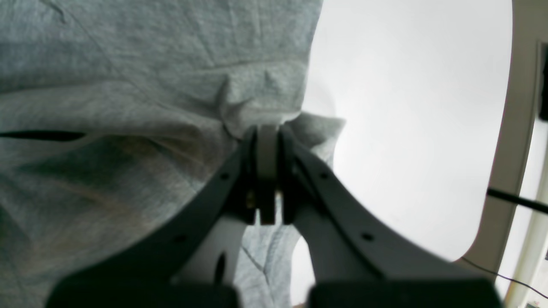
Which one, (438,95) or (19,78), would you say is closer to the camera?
(19,78)

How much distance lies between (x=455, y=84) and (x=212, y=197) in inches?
12.70

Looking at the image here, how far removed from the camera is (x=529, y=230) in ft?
2.04

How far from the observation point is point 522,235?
2.022ft

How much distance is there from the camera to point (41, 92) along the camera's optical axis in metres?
0.12

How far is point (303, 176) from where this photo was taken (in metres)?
0.09

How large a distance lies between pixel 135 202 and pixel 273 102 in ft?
0.36

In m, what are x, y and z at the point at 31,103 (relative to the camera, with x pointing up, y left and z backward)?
(0.027, 0.128, -0.121)

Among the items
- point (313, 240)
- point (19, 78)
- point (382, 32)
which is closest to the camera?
point (313, 240)

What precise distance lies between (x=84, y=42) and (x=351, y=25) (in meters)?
0.20

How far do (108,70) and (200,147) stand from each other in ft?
0.22

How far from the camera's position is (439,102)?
10.69 inches

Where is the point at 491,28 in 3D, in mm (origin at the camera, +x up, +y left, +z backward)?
(152, -262, -278)

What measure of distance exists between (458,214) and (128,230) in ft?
1.33

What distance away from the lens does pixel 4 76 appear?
119mm

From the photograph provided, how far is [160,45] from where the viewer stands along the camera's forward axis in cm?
14.1

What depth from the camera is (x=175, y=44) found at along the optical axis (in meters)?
0.14

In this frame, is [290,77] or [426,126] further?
[426,126]

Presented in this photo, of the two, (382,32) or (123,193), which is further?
(382,32)

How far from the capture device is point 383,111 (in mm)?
244

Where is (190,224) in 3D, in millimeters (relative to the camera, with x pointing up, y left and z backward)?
(-19, 23, -62)

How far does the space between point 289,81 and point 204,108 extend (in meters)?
0.06

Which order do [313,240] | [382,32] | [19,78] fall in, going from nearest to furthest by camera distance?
[313,240], [19,78], [382,32]
